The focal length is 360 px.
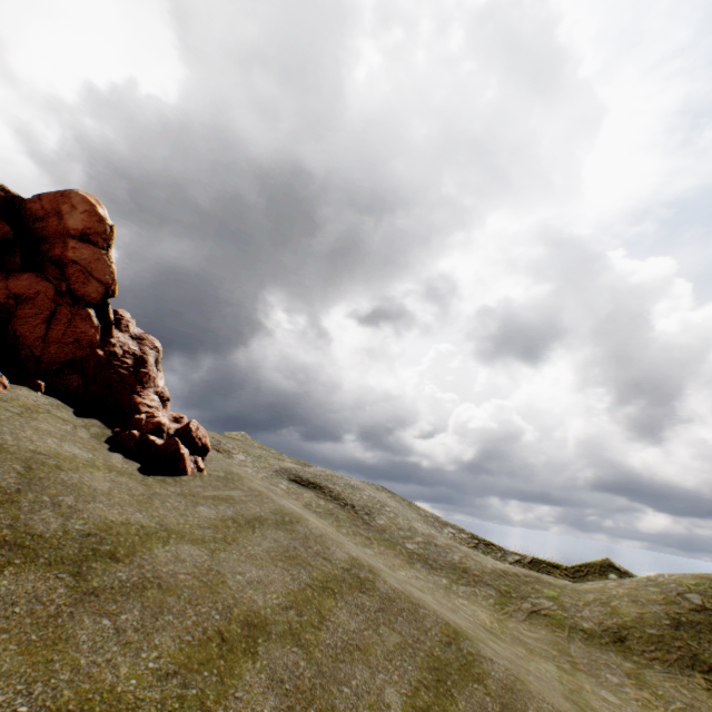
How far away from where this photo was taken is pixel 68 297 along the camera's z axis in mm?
13539

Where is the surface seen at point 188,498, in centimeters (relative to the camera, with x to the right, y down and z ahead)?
(-504, 430, 1071)

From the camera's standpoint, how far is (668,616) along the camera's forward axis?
20.4 m

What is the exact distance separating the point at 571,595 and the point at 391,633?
72.3 ft

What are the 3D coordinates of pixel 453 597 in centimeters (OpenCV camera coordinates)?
(546, 1358, 1998)

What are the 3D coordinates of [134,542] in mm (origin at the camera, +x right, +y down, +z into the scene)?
(-4720, 3963, 7570)

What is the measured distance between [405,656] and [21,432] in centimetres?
1110

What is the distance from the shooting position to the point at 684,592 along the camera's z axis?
21953 millimetres

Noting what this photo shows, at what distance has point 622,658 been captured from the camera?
18.0m

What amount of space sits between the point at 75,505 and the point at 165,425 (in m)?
5.85

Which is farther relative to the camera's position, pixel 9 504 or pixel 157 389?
pixel 157 389

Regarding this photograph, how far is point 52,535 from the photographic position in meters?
6.70

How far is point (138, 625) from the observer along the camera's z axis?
19.3 feet

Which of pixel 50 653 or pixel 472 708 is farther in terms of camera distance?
pixel 472 708

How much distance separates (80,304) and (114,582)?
11.6 meters

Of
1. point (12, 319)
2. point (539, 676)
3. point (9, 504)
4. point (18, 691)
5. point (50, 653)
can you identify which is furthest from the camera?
point (12, 319)

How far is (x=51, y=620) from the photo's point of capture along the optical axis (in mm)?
5328

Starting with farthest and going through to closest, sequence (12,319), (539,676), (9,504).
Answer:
(12,319) > (539,676) > (9,504)

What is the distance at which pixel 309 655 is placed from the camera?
274 inches

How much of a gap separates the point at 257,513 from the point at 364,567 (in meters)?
3.84

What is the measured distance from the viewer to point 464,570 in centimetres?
2503

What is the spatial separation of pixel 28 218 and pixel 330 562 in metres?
17.3

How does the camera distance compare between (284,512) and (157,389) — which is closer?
(284,512)
